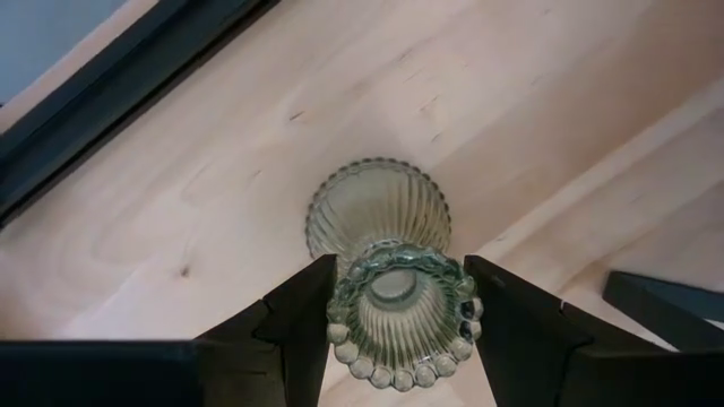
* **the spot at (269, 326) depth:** 6 centimetres
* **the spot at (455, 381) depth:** 19 centimetres
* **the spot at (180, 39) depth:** 14 centimetres
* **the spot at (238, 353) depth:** 4 centimetres
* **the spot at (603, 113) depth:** 17 centimetres
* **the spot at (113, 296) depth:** 18 centimetres
